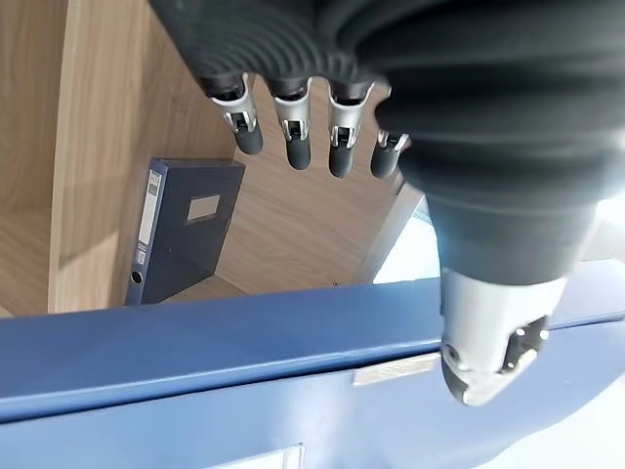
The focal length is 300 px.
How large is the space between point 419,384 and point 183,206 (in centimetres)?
50.5

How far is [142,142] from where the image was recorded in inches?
17.43

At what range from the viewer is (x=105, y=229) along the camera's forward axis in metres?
0.456

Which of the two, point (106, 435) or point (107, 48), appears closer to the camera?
point (106, 435)

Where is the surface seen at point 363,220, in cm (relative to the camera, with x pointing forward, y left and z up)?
(61.3, -8.9, 5.9)

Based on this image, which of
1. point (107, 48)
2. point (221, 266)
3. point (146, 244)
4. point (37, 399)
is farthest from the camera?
point (221, 266)

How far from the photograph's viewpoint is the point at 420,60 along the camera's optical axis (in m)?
0.047

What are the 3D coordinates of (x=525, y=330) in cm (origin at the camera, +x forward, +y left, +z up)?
(6.4, -4.3, -1.7)

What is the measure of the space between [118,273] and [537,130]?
609 millimetres

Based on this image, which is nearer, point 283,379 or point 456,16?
point 456,16

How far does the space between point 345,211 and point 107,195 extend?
0.397 meters

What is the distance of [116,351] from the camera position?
10.2 cm

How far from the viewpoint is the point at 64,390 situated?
0.319ft

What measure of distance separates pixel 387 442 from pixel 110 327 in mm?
165

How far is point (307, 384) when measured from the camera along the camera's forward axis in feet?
0.373

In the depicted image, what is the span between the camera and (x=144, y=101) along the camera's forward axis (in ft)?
1.364

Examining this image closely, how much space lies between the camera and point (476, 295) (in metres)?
0.061
